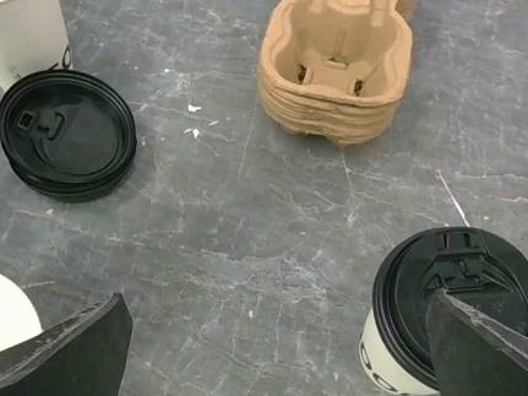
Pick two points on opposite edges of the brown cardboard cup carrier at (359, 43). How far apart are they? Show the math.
Actual span ≈ 10.5 cm
Edges: (268, 27), (411, 53)
Span in the image = √((411 - 268)² + (53 - 27)²) = 145 px
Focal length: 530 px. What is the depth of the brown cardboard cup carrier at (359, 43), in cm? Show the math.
Depth = focal length × actual span / span in the image = 530 × 10.5 / 145 = 38.4 cm
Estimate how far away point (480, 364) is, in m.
0.11
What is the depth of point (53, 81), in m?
0.39
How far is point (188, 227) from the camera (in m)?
0.40
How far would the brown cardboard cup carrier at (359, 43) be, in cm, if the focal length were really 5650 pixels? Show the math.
Depth = focal length × actual span / span in the image = 5650 × 10.5 / 145 = 409.1 cm
